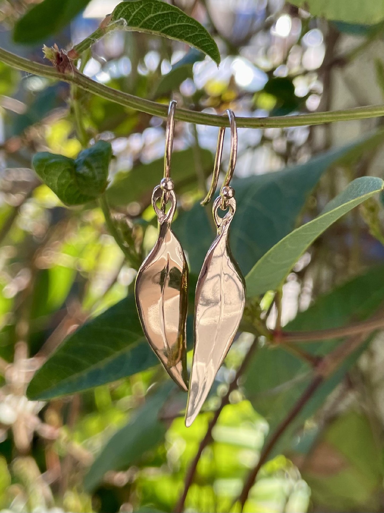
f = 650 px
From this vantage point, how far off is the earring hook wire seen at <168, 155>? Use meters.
~0.090 meters
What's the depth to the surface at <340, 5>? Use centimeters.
~10.5 centimeters
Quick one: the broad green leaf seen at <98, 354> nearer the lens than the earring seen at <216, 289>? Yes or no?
no
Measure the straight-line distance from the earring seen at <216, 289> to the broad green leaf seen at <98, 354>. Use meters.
~0.038 meters
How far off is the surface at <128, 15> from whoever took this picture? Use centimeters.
~9.0 centimeters
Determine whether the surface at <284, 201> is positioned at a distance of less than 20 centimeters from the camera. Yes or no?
yes
